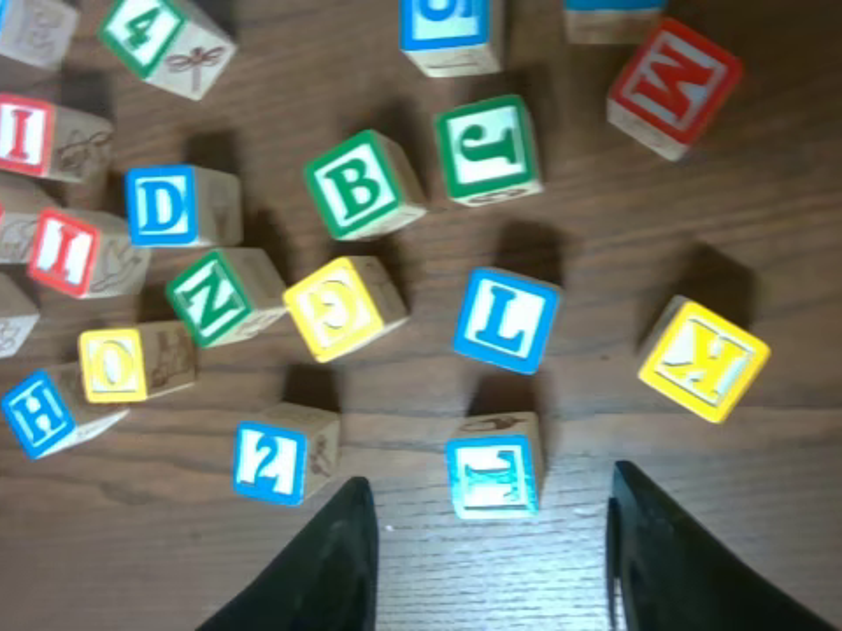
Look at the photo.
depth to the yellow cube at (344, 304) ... 0.206 m
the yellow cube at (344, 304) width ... 0.038 m
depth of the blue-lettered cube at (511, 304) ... 0.193 m
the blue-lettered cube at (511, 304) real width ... 0.031 m
